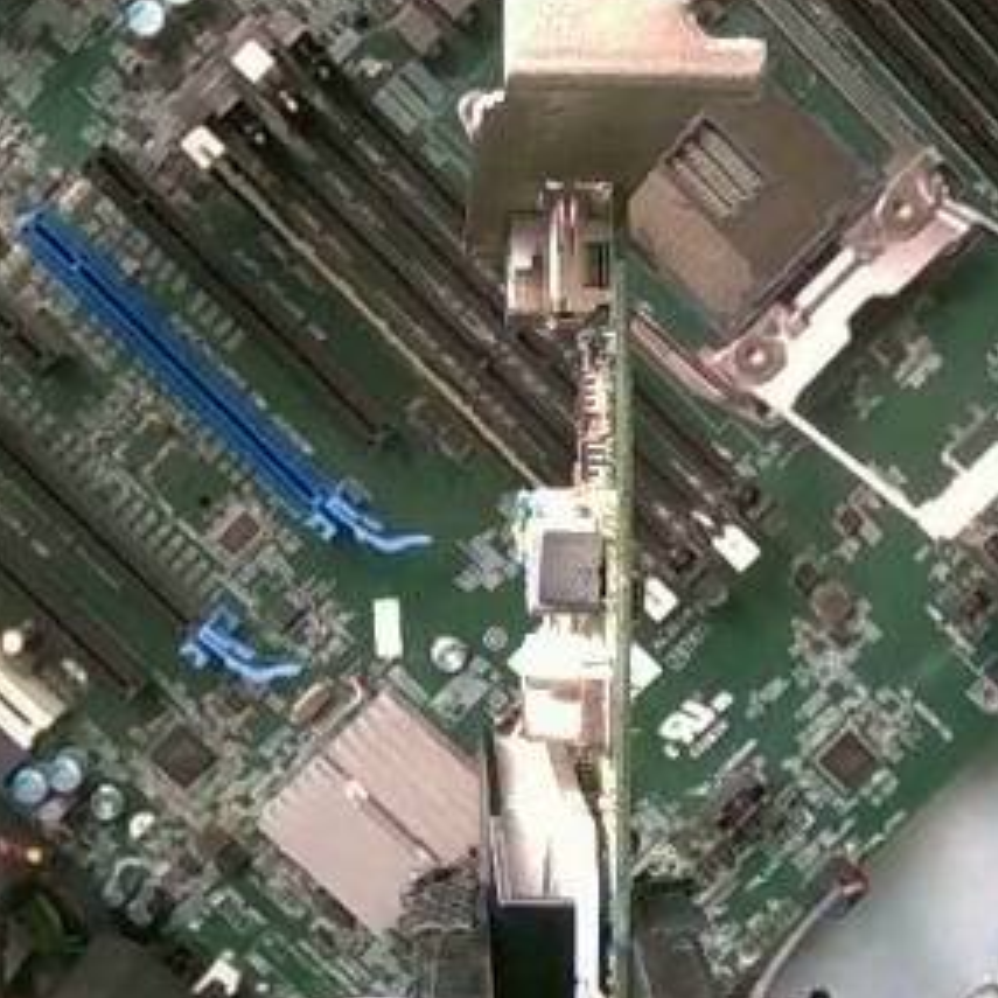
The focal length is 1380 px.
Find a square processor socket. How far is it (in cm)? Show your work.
Location: (747, 194)
Opposite edges: (669, 274), (820, 123)
Apparent size = sqrt((820 - 669)**2 + (274 - 123)**2) = 214 px
Physical size ~ 4.8 cm
Depth = focal length * physical size / apparent size = 1380 * 4.8 / 214 = 31.0 cm
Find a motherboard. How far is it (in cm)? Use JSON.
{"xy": [117, 446], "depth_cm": 31.8}
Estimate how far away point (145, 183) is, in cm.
30.5
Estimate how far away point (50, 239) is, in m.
0.306
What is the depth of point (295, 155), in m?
0.308
